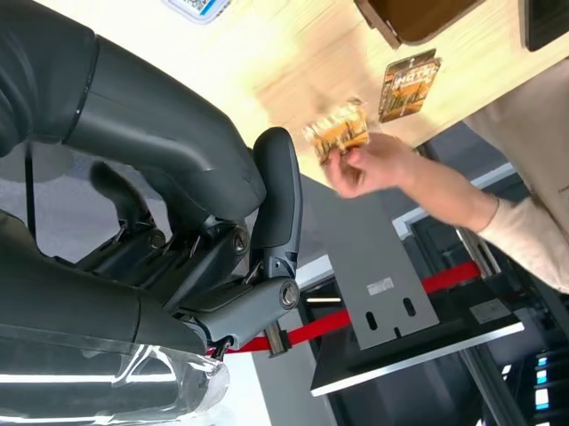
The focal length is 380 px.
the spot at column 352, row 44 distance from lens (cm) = 36
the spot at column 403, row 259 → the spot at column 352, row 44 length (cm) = 77
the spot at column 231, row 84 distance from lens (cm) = 35
